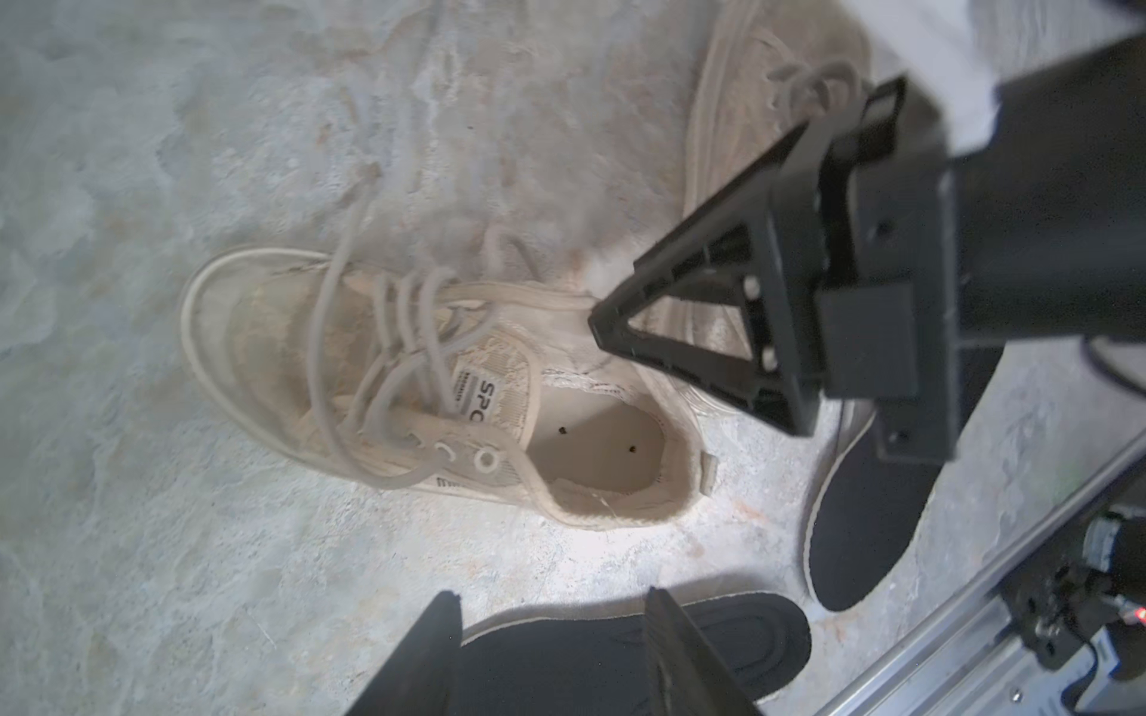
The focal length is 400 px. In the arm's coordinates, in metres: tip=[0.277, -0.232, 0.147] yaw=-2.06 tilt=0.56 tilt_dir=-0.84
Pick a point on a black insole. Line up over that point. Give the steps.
Black insole: at (873, 503)
Going straight down, the gripper lands at: (505, 485)
Error right in the image: about 0.243 m
Error up in the image: about -0.021 m
Image right, in the arm's axes = (cos(yaw), sin(yaw)) = (cos(-2.06), sin(-2.06)) = (-0.470, -0.883)
Image up, in the arm's axes = (-sin(yaw), cos(yaw)) = (0.883, -0.470)
Move = error right * image right + error up * image up = 0.243 * (-0.470, -0.883) + (-0.021) * (0.883, -0.470) = (-0.133, -0.205) m
Target = tip + move = (0.277, -0.232) + (-0.133, -0.205) = (0.144, -0.437) m
Length of the move = sqrt((-0.133)^2 + (-0.205)^2) = 0.244 m
Lined up before the move (within 0.02 m)? 0.244 >= 0.02, so no
